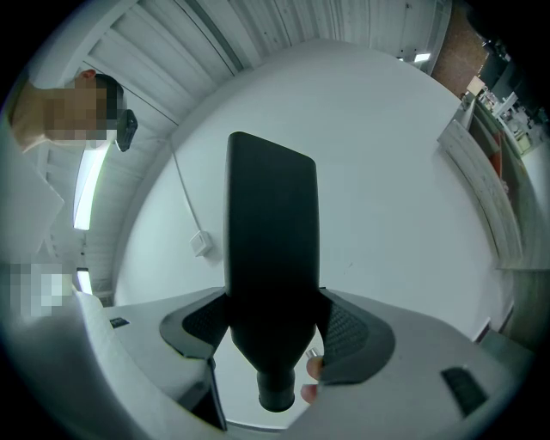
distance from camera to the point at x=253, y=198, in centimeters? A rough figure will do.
9 centimeters
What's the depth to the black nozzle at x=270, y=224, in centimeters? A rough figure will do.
10 centimeters
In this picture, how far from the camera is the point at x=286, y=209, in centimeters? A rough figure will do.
10 centimeters
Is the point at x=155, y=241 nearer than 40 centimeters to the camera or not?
Nope
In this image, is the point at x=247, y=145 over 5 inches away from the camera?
Nope
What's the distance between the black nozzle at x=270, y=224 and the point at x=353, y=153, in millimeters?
509 millimeters
